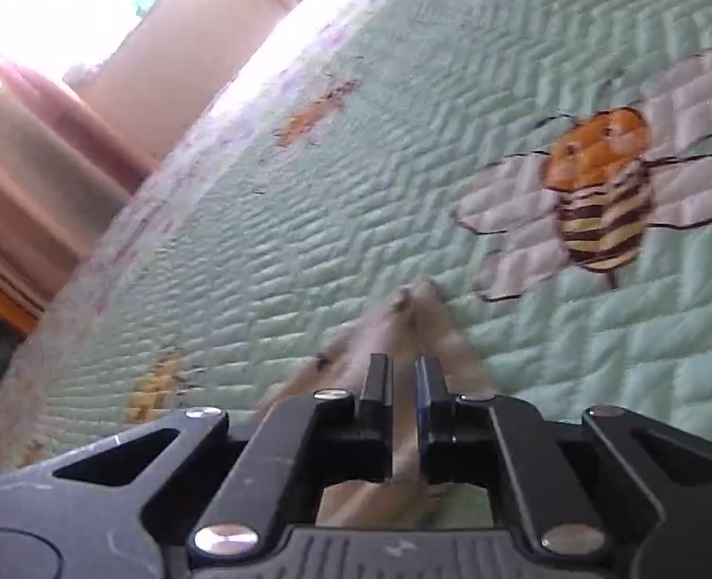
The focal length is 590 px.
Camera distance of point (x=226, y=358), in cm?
33.8 cm
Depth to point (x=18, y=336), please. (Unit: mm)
2021 mm
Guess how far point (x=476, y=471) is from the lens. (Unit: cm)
9.5 cm
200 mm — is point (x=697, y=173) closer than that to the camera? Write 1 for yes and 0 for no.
1
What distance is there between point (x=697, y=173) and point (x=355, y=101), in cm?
34.0 cm
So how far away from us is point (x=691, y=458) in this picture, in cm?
7.1 cm
